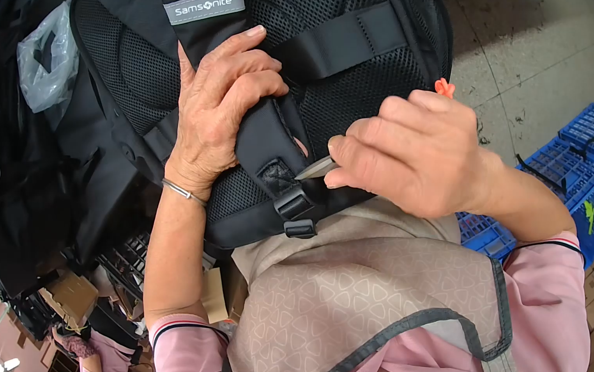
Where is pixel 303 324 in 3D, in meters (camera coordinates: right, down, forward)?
(0.004, 0.109, 0.166)

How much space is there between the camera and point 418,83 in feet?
0.51

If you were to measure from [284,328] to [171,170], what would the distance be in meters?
0.18

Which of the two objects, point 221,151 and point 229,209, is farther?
point 229,209

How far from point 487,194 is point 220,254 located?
311 mm

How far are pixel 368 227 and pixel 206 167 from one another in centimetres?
19.8

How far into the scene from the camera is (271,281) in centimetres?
22.0

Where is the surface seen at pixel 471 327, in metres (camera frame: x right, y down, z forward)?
(0.120, 0.097, 0.111)

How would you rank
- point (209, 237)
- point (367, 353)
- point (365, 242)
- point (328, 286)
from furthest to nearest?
point (209, 237) → point (365, 242) → point (328, 286) → point (367, 353)

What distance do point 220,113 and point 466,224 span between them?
3.694ft

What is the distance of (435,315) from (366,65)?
18.2 centimetres

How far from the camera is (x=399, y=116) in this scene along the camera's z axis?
0.396 ft

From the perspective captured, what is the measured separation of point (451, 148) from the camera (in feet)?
0.36

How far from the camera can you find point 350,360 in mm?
141

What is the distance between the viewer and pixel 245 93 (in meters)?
0.15

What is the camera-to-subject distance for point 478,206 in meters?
0.15

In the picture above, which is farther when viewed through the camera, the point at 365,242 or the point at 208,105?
the point at 365,242

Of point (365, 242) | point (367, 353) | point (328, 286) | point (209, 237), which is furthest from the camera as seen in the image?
point (209, 237)

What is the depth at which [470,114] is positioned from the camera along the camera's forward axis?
113mm

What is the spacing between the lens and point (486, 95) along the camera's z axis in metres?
0.81

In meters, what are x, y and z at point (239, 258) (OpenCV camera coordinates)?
(-0.100, 0.123, 0.392)

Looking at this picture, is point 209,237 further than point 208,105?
Yes

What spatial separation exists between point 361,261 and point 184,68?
9.49 inches
